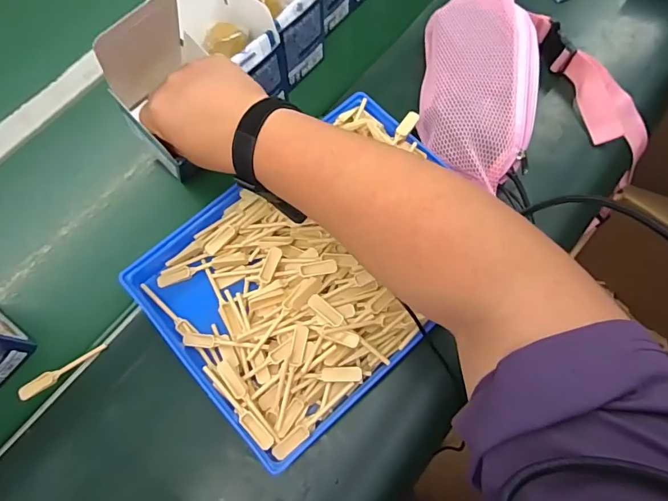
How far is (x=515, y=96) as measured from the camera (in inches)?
17.92

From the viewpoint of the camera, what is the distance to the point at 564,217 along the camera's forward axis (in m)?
0.462

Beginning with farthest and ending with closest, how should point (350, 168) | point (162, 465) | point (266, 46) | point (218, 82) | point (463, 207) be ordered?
1. point (266, 46)
2. point (162, 465)
3. point (218, 82)
4. point (350, 168)
5. point (463, 207)

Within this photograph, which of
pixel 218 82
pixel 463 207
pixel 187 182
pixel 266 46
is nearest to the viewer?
pixel 463 207

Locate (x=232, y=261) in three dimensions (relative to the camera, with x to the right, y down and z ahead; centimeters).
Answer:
(-10.3, 1.1, 44.4)

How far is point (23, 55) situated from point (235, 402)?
70.5 centimetres

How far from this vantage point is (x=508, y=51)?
472 millimetres

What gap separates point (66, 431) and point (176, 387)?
109 millimetres

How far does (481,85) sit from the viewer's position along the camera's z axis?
47.7cm

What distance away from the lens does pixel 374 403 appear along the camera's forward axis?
1.356ft

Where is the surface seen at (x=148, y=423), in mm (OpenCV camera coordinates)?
(-167, 156, 395)

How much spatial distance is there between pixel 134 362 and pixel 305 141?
266 mm

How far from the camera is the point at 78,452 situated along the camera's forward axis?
1.299ft

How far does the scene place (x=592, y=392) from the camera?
199 mm

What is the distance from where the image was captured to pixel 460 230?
0.840 ft

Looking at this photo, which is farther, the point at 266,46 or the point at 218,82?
the point at 266,46

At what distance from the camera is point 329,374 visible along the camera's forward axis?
0.384 metres

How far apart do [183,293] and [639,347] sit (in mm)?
377

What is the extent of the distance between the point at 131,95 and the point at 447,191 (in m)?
0.310

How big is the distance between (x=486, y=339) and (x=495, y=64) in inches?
13.78

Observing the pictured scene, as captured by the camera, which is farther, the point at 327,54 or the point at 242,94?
the point at 327,54

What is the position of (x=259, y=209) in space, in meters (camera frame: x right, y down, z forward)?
(-0.075, -0.041, 0.444)

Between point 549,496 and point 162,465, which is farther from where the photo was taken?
point 162,465
